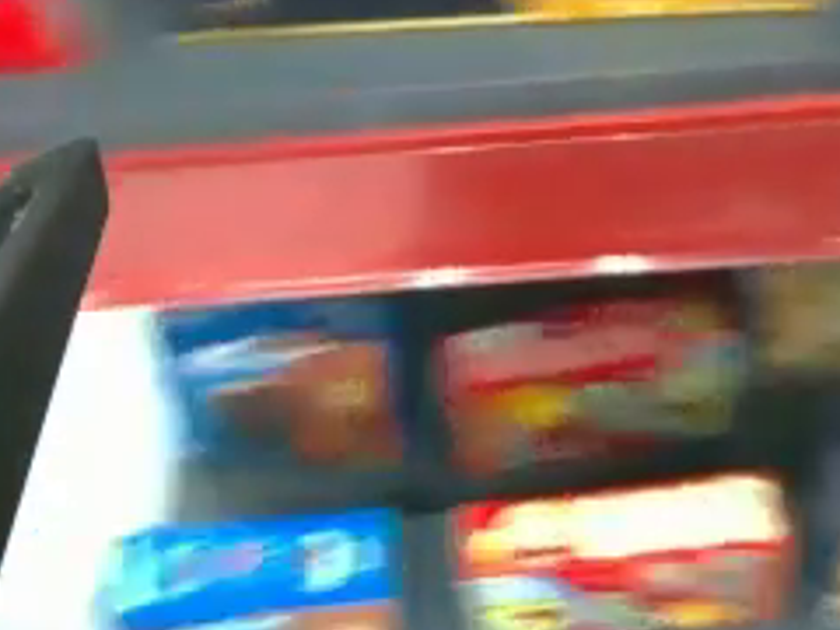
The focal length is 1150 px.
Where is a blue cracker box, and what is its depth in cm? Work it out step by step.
Position in the image: (253, 603)
Opposite edges: (110, 614), (397, 593)
Apparent size = √((397 − 110)² + (614 − 593)²) = 288 px
Real size ≈ 13.1 cm
Depth = focal length × real size / apparent size = 1150 × 13.1 / 288 = 52.3 cm
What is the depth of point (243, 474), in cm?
61.4
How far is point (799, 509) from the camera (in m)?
0.581
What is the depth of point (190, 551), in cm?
53.3
